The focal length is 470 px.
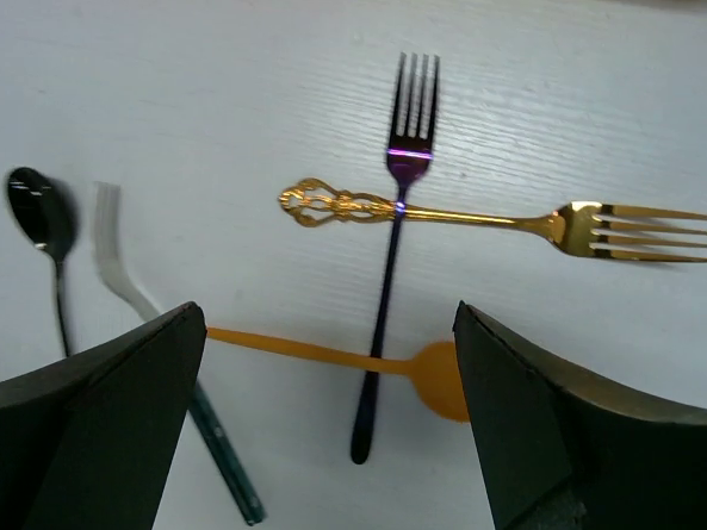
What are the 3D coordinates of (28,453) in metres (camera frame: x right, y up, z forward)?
(-0.048, -0.028, 0.068)

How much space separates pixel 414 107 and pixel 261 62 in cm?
8.6

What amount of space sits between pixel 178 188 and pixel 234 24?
9.5 cm

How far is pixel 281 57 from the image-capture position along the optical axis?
248 mm

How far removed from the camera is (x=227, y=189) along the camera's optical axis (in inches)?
10.19

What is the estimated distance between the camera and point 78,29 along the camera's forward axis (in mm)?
266

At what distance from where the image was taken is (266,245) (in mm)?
258

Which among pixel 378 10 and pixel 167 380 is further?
pixel 378 10

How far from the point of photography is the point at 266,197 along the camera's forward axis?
0.255 m

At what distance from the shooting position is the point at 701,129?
8.56 inches

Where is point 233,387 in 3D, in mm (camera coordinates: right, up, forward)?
(-69, -71, 268)

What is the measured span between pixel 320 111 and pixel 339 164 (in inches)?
1.19

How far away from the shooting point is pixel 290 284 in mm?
257

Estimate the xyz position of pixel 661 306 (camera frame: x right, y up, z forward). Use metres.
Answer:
(0.150, -0.020, 0.227)

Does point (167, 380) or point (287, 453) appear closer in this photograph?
point (167, 380)

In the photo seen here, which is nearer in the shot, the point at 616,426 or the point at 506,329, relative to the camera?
the point at 616,426

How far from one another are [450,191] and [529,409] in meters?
0.163

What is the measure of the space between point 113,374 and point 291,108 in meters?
0.190

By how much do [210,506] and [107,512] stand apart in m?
0.214

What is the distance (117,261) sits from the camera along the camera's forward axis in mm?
274

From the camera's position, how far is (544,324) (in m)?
0.237

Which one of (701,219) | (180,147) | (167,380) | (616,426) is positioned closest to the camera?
(616,426)

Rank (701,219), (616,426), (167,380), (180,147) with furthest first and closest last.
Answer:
(180,147), (701,219), (167,380), (616,426)
